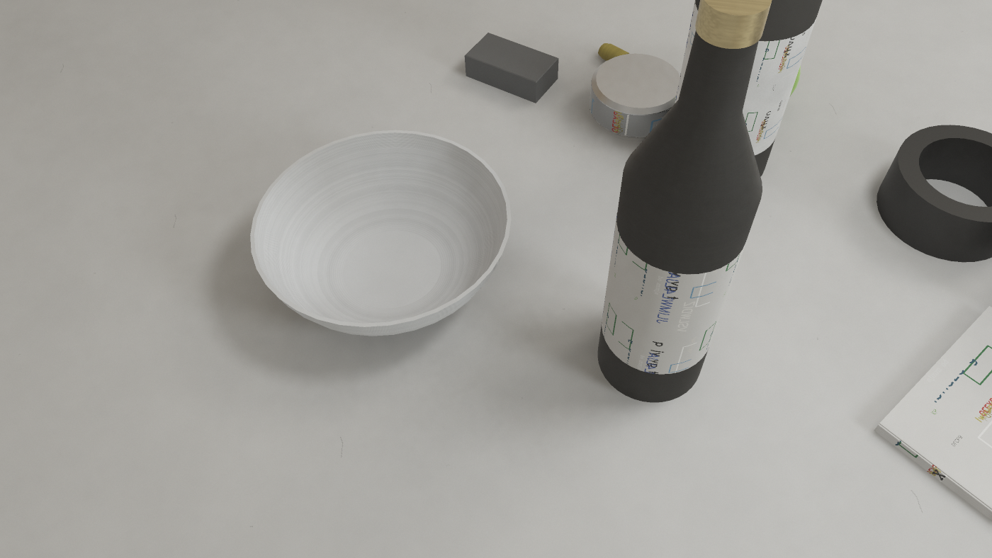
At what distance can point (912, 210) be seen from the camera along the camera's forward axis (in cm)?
62.2

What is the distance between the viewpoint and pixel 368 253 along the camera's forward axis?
64.7 centimetres

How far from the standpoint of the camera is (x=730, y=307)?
61.0cm

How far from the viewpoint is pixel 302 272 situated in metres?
0.617

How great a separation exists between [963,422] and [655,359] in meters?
0.218

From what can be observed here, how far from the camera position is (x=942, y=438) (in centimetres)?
53.0

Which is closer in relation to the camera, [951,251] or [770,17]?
[770,17]

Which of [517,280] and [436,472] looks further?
[517,280]

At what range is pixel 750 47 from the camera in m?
0.353

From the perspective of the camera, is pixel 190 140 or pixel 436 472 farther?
pixel 190 140

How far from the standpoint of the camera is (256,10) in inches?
33.99

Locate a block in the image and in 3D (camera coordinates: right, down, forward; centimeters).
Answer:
[511, 67], at (1.5, -20.1, 75.2)

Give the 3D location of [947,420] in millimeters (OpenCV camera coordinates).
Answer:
(306, 96, 538)

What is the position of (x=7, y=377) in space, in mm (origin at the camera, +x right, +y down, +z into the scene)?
(-364, 73, 590)

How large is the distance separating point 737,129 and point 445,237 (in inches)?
12.16

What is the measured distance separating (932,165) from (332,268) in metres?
0.511

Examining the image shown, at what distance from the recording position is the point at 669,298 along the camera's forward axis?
463 mm

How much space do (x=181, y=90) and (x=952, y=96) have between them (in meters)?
0.745
